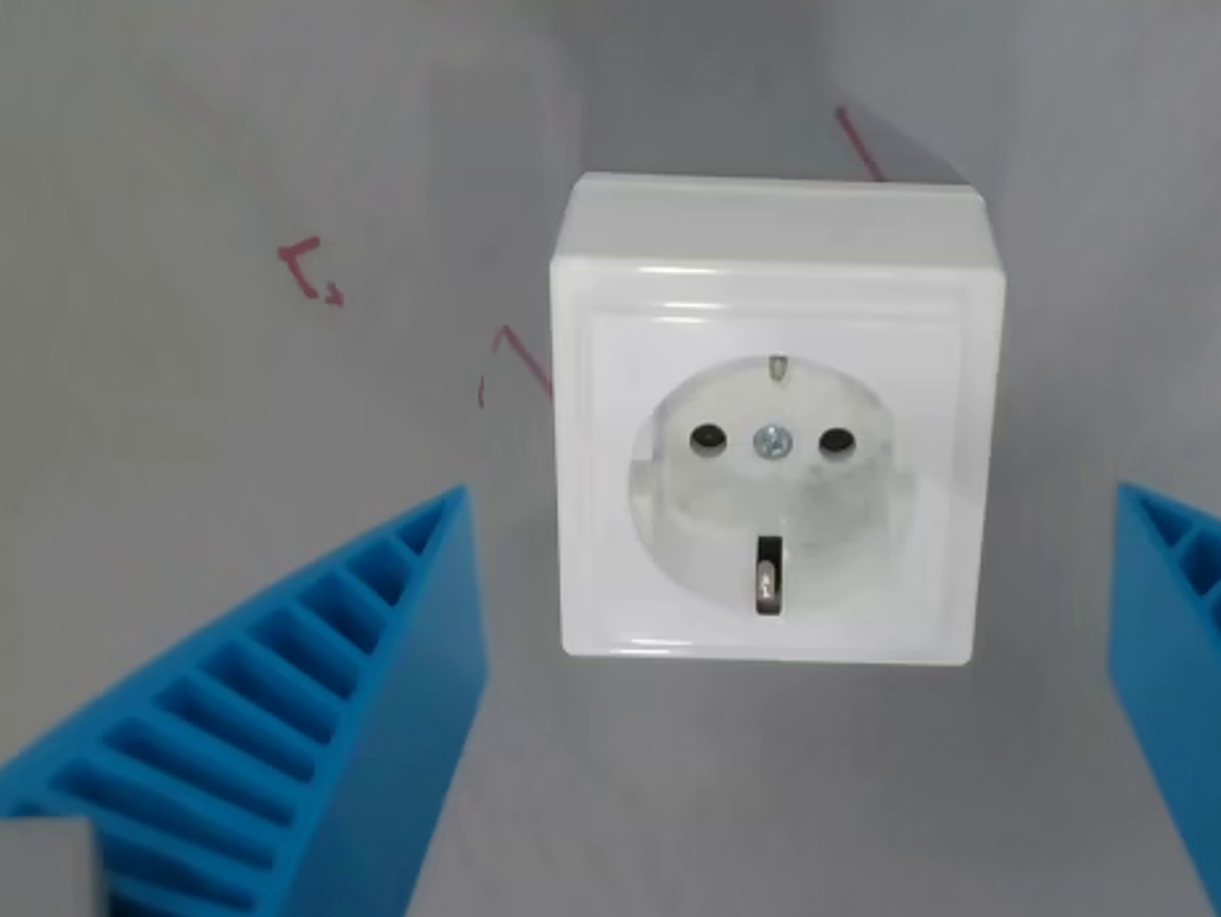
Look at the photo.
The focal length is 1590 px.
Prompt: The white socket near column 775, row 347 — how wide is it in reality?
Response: I'd say 0.059 meters.

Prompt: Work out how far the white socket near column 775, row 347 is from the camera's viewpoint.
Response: Approximately 0.213 meters.

